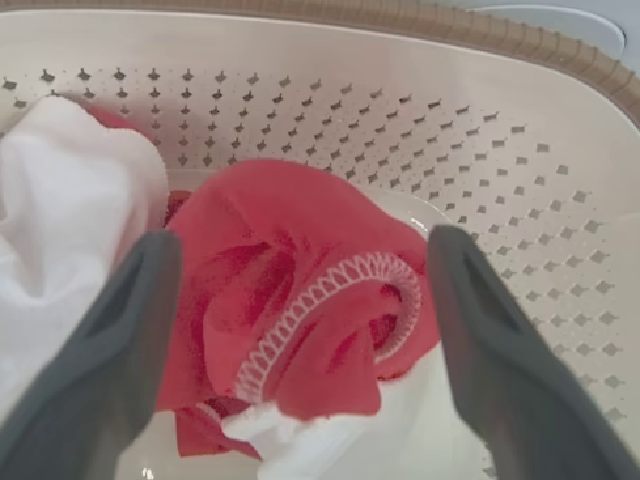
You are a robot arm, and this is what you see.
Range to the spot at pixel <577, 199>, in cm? Maybe 22.6 centimeters.
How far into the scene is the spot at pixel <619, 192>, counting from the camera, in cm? About 21.3 centimeters.
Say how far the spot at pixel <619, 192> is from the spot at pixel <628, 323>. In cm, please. It comes to 4.3 centimeters.
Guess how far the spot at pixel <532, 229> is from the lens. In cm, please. I'd say 24.3 centimeters.
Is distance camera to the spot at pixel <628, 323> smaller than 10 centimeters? No.
